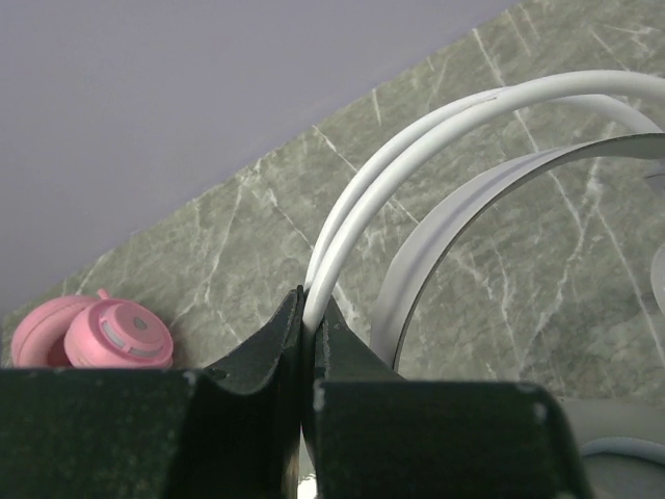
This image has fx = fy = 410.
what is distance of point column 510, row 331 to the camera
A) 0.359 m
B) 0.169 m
A
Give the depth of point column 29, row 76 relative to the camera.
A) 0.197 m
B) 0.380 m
B
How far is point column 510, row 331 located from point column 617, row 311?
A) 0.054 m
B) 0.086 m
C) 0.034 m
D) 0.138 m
B
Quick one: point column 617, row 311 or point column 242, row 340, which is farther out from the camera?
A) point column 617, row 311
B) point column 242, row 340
B
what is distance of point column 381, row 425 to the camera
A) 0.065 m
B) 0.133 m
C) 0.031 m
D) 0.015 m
C
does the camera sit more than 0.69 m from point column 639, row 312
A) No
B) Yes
A
